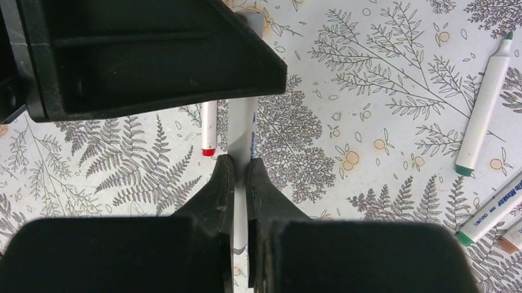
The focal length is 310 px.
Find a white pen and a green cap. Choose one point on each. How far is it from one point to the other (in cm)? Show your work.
White pen: pixel (492, 82), depth ≈ 22.8 cm
Green cap: pixel (463, 171), depth ≈ 23.5 cm
Offset across the image ≈ 7.0 cm
Depth offset = 23.5 − 22.8 = 0.7 cm
Distance = √(offset across the image² + depth offset²) = √(7.0² + 0.7²) = 7.0 cm
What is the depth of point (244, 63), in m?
0.12
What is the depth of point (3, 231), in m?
0.32
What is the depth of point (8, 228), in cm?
31.9
